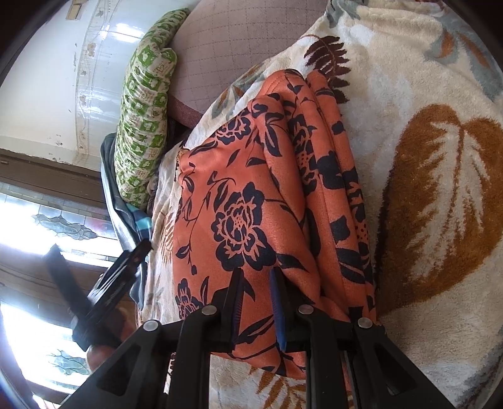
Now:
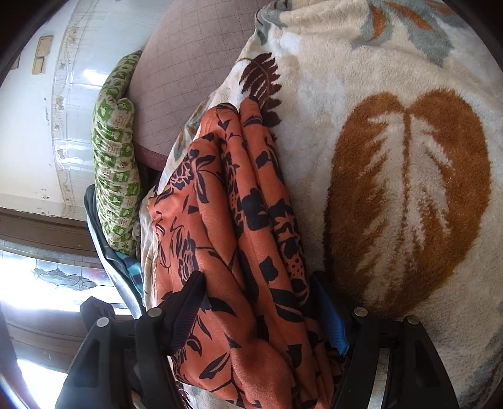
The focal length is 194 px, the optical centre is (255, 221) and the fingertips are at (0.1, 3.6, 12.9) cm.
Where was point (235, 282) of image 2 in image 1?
[304, 239]
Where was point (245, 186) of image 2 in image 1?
[323, 147]
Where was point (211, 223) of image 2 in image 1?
[283, 177]
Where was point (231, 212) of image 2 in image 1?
[300, 170]
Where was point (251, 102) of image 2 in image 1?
[321, 75]
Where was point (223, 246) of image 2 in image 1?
[295, 201]
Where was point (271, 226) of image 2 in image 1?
[345, 189]
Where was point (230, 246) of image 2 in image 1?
[301, 202]
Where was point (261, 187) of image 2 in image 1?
[337, 152]
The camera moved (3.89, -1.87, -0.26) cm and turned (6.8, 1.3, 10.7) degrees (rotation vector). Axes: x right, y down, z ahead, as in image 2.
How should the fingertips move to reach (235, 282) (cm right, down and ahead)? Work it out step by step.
Match in image 1: (304, 239)
Lens distortion: small
Corrected for the turn = (304, 239) rotated by (-6.8, -1.3, -10.7) degrees = (305, 253)
Disparity in x = 305 - 235 = 70 px
Pixels from centre = 305 - 255 = 50 px
Depth = (focal length × move right - pixels from centre × move ahead) / disparity = (194 × 3.89 - 50 × (-0.26)) / 70 = (754.66 - (-13)) / 70 = 767.66 / 70 = 11.0 cm
Right of the camera = (x - centre x) × depth / focal length = (235 - 255) × 11.0 / 194 = -1.1 cm
Down from the camera = (y - centre y) × depth / focal length = (282 - 221) × 11.0 / 194 = 3.5 cm
From the fingertips = (right, down, depth) - fingertips = (-1.1, 3.5, 11.0) - (0.1, 3.6, 12.9) = (-1.2, -0.1, -1.9) cm
Between the fingers? yes
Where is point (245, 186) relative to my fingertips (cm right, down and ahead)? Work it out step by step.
Match in image 1: (323, 147)
Lens distortion: too large to triangulate
Depth by eye ≈ 12.0 cm
Right of the camera = (x - centre x) × depth / focal length = (245 - 255) × 12.0 / 194 = -0.6 cm
Down from the camera = (y - centre y) × depth / focal length = (186 - 221) × 12.0 / 194 = -2.2 cm
From the fingertips = (right, down, depth) - fingertips = (-0.6, -2.2, 12.0) - (0.1, 3.6, 12.9) = (-0.7, -5.8, -0.9) cm
Between the fingers? no
